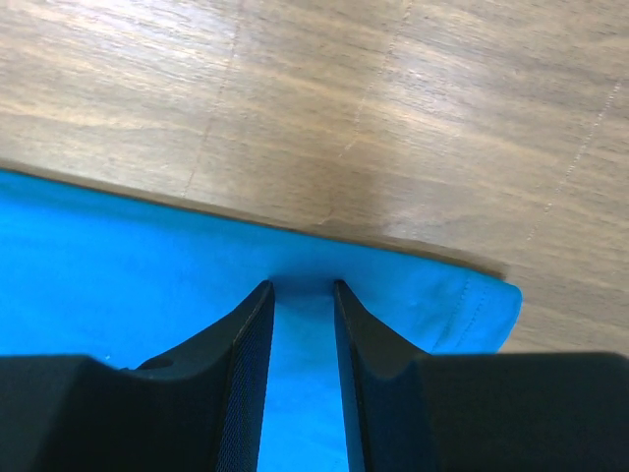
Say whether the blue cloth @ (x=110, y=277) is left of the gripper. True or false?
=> true
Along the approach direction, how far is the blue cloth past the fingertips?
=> about 0.8 cm
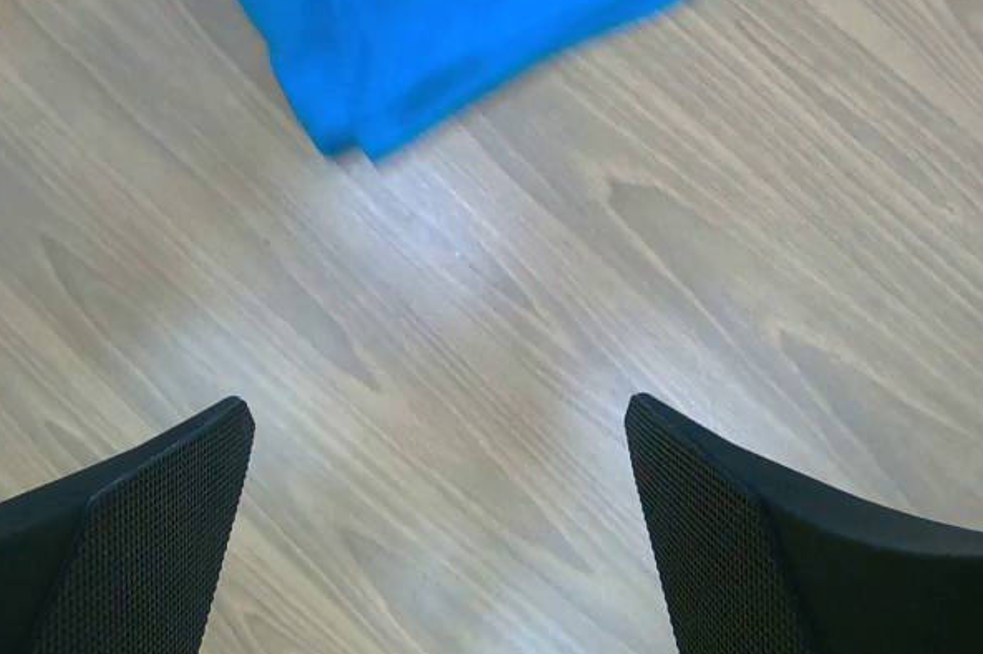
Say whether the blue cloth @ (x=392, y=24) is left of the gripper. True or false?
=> true
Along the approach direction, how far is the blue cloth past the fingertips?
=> about 24.1 cm
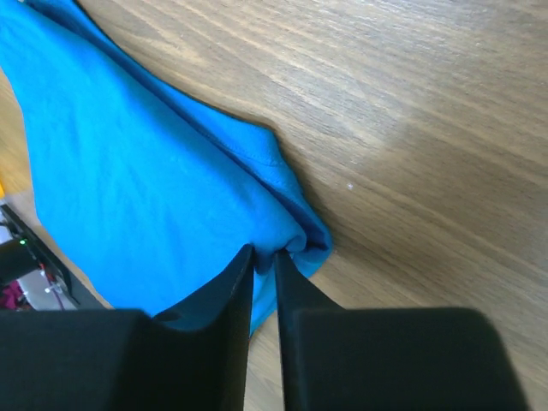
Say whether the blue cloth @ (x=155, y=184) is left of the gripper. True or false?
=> true
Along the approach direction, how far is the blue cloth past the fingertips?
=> about 4.9 cm
